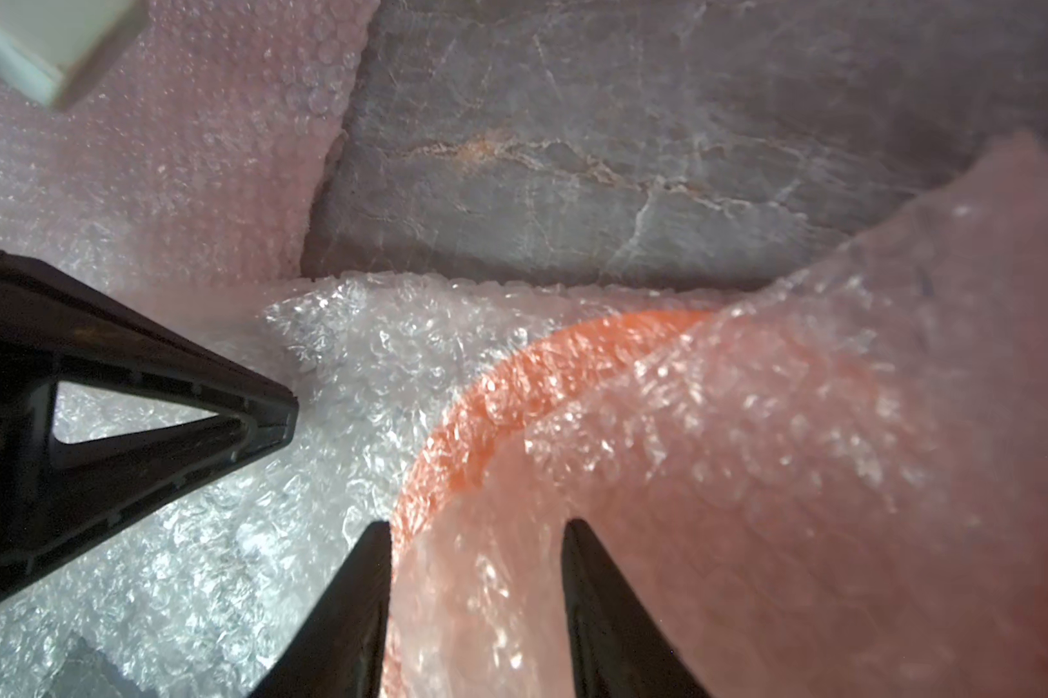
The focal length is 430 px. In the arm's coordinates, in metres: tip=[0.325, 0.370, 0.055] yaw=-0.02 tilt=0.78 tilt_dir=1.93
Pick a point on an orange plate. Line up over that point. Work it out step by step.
Orange plate: pixel (494, 393)
Spot straight below the gripper: (501, 526)
Gap right in the image ~ -0.001 m
Gap up in the image ~ 0.033 m
Image right, in the arm's axes = (cos(yaw), sin(yaw)) = (cos(-0.02), sin(-0.02)) = (1.000, -0.020)
Image up, in the arm's axes = (-sin(yaw), cos(yaw)) = (0.020, 1.000)
Move = gap right * image right + gap up * image up = -0.001 * (1.000, -0.020) + 0.033 * (0.020, 1.000) = (0.000, 0.033) m
Goal = tip + move = (0.325, 0.370) + (0.000, 0.033) = (0.325, 0.403) m
Distance to move = sqrt(0.000**2 + 0.033**2) = 0.033 m
Lined up to begin with (within 0.02 m)? 0.033 >= 0.02, so no
